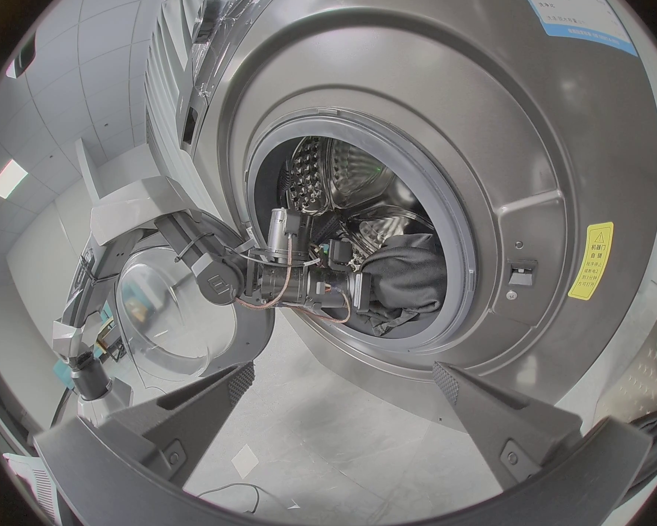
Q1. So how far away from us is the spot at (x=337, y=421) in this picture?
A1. 17.7 inches

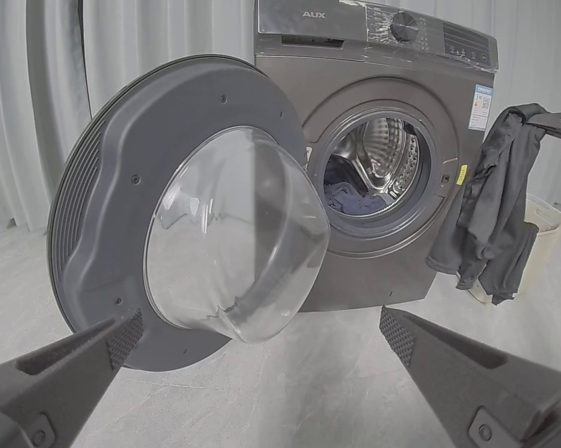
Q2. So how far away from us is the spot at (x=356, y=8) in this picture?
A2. 14.5 inches

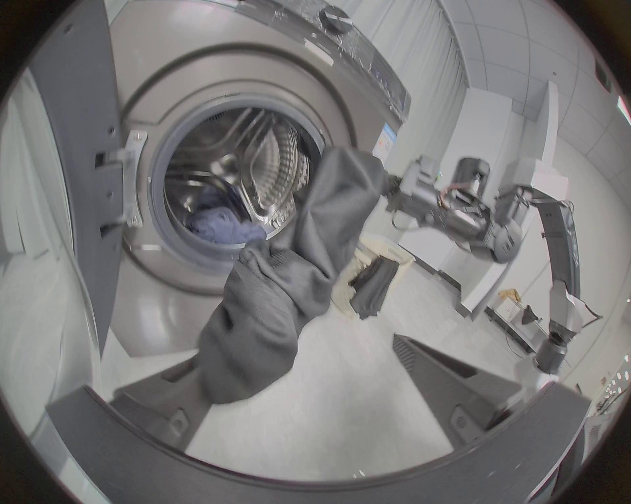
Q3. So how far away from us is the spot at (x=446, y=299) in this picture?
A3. 59.5 inches

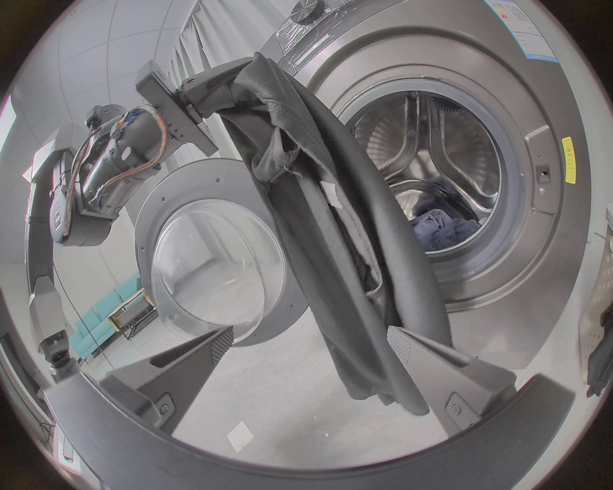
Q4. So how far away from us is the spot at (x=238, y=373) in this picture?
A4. 22.5 inches

